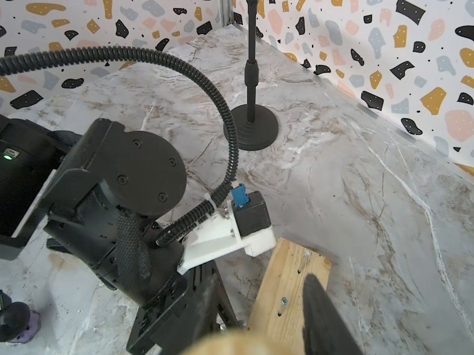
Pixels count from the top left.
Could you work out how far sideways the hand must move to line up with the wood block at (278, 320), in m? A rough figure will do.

Right 0.02 m

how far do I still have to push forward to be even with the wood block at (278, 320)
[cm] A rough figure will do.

~12 cm

